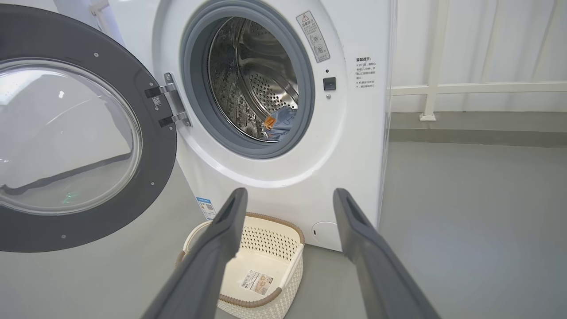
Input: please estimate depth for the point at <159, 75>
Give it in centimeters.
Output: 52.8
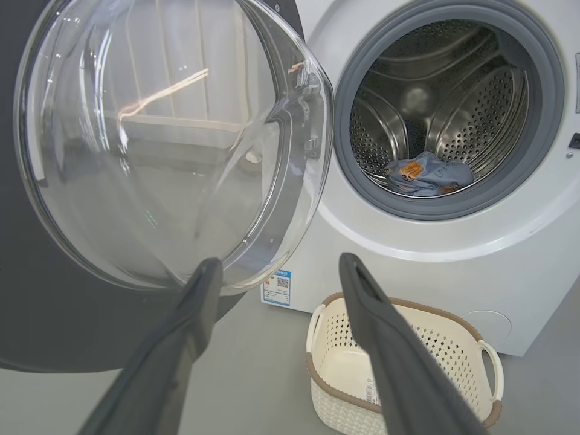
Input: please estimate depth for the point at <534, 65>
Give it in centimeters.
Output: 38.9
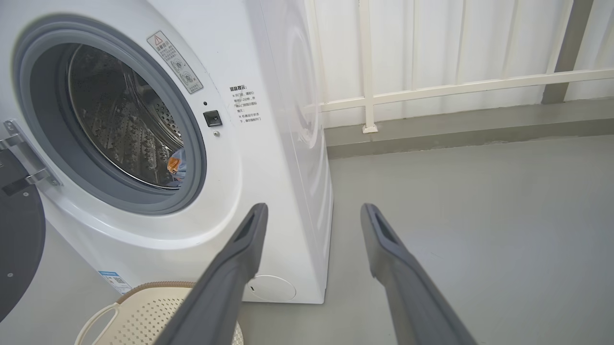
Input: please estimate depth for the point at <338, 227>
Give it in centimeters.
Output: 73.4
